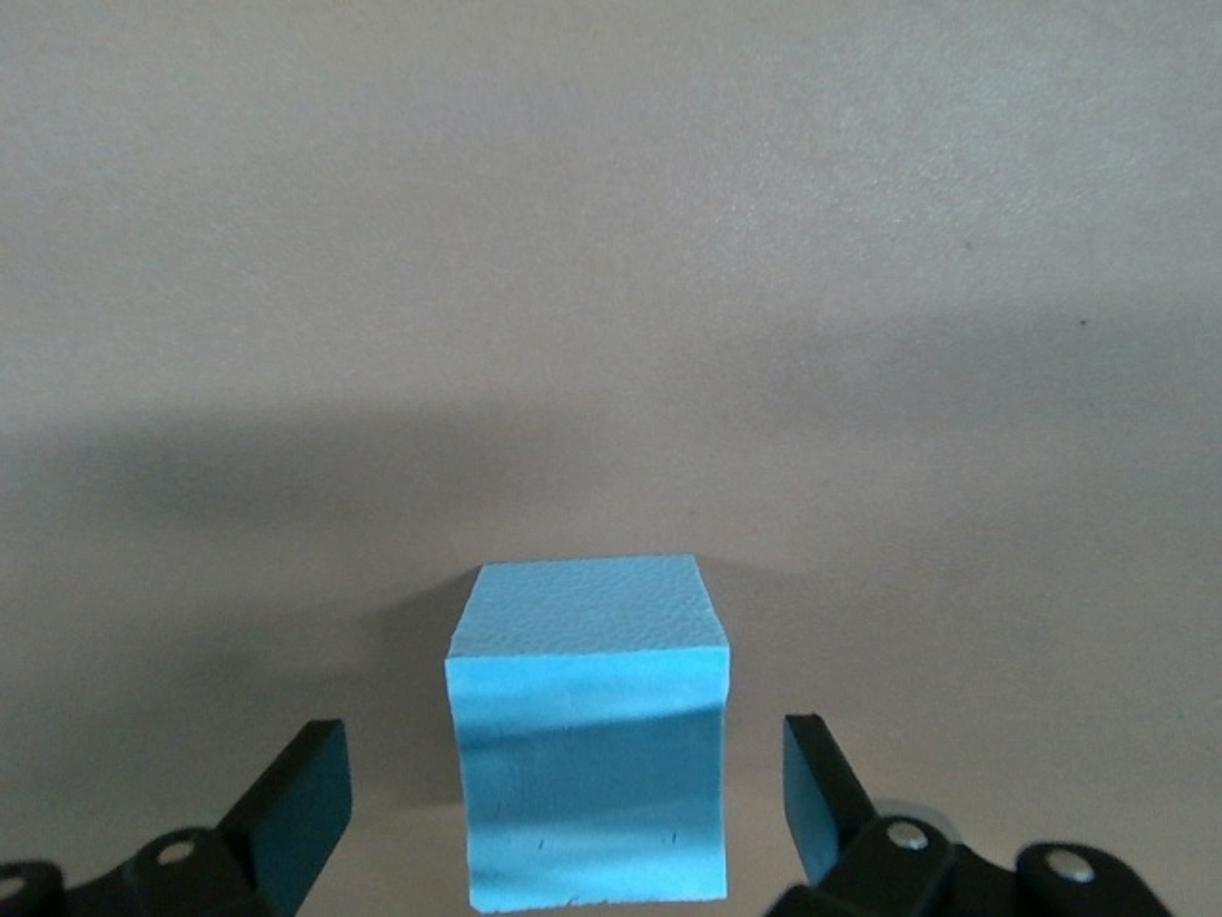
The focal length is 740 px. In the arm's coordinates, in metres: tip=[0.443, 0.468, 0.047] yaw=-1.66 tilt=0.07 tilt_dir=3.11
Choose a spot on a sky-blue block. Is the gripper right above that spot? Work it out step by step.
Sky-blue block: at (587, 667)
Spot straight below the gripper: (567, 730)
Gap right in the image ≈ 0.005 m
Gap up in the image ≈ 0.022 m
Image right, in the arm's axes = (cos(yaw), sin(yaw)) = (cos(-1.66), sin(-1.66)) = (-0.089, -0.996)
Image up, in the arm's axes = (-sin(yaw), cos(yaw)) = (0.996, -0.089)
Move = gap right × image right + gap up × image up = 0.005 × (-0.089, -0.996) + 0.022 × (0.996, -0.089) = (0.021, -0.007) m
New position = tip + move = (0.443, 0.468) + (0.021, -0.007) = (0.464, 0.461) m
Length of the move = √(0.021² + (-0.007)²) = 0.022 m
Lined up (within 0.02 m)? 0.022 ≥ 0.02, so no
